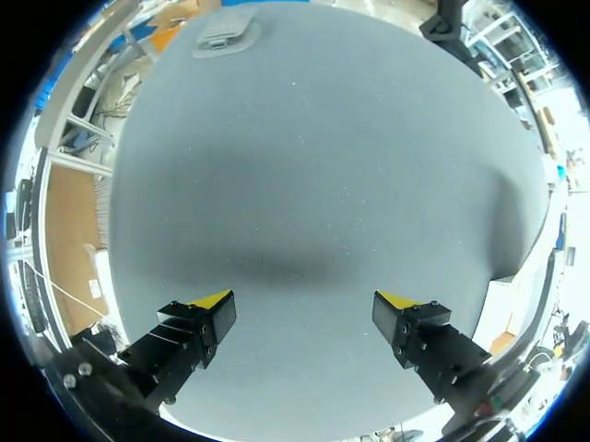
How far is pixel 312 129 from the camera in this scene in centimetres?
15.1

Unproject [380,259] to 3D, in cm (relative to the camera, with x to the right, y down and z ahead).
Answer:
(6.7, 2.8, 16.0)

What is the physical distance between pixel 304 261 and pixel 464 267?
0.20 m

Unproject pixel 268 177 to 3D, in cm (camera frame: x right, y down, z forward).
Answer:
(-2.7, -4.0, 14.8)

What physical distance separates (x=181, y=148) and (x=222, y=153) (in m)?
0.04

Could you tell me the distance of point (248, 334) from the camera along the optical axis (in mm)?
149

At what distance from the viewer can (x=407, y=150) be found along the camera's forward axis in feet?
0.53

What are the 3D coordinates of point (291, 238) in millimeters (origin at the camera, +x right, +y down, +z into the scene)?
(-9, 8, 151)

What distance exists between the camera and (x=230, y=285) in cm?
14.7

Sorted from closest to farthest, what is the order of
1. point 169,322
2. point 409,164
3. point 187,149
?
point 169,322, point 187,149, point 409,164

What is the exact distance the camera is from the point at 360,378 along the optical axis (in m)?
0.16

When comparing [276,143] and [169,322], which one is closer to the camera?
[169,322]

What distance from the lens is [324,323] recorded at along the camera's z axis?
0.513 feet

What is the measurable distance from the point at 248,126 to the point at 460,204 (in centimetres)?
23.8

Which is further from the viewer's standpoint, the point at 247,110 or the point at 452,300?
the point at 452,300

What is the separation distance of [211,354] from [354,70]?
0.866ft

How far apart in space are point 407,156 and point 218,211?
0.585 feet

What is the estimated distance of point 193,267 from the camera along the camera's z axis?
14.3 cm

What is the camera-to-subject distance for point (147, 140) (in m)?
0.13

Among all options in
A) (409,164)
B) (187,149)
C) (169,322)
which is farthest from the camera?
(409,164)

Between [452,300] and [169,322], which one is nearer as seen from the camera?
[169,322]

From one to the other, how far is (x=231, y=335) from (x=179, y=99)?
0.780ft

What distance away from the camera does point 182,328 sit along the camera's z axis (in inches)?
2.41
